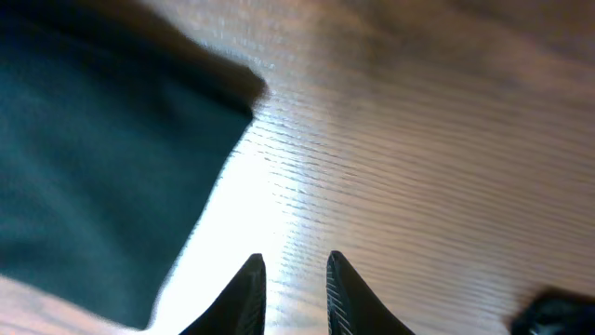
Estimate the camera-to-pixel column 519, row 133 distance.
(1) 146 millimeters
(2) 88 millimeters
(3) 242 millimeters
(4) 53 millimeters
(1)
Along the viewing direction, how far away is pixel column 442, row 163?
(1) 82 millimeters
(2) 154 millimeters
(2)
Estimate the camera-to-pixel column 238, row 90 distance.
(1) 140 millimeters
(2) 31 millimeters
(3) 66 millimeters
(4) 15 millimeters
(1)
